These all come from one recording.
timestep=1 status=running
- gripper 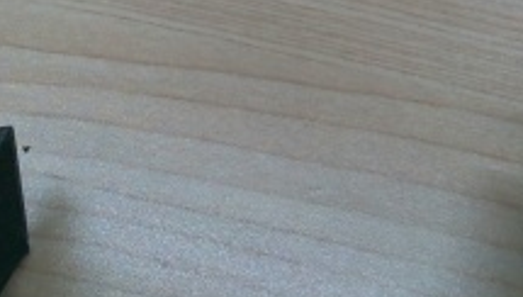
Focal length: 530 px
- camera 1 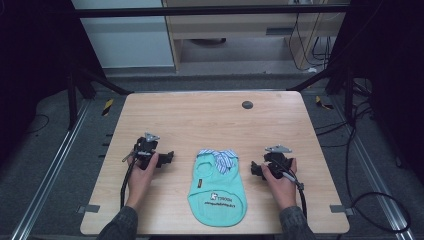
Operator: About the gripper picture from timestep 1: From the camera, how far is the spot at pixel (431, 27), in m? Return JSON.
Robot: {"result_m": 0.116}
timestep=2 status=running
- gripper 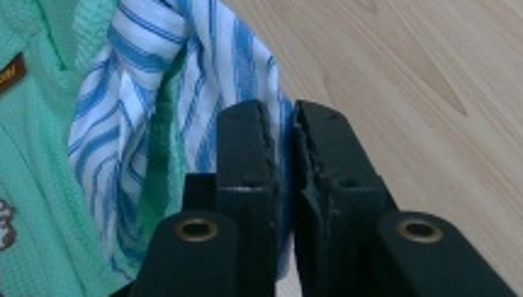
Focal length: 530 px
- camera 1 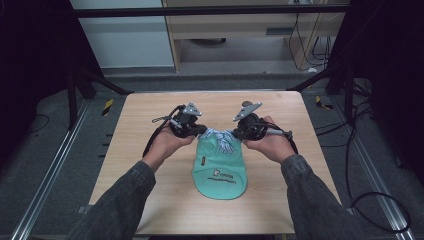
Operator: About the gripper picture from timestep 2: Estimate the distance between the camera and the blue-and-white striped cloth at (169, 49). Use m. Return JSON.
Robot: {"result_m": 0.101}
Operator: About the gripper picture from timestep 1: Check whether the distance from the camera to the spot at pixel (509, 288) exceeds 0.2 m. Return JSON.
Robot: {"result": false}
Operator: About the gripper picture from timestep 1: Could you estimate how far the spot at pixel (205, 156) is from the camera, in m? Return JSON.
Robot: {"result_m": 0.102}
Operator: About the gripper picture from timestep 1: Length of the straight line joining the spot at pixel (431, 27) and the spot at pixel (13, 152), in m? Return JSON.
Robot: {"result_m": 0.088}
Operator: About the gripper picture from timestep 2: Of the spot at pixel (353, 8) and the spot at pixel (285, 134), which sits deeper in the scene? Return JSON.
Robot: {"result": "spot at pixel (353, 8)"}
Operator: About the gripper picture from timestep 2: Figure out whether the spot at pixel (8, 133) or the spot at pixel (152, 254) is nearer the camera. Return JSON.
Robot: {"result": "spot at pixel (152, 254)"}
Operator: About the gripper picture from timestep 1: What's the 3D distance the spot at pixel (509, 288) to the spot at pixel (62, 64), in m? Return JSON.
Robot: {"result_m": 0.095}
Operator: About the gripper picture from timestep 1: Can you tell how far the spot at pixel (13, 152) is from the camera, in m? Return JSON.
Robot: {"result_m": 0.080}
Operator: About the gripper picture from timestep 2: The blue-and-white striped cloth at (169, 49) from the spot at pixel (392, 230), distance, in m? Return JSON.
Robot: {"result_m": 0.054}
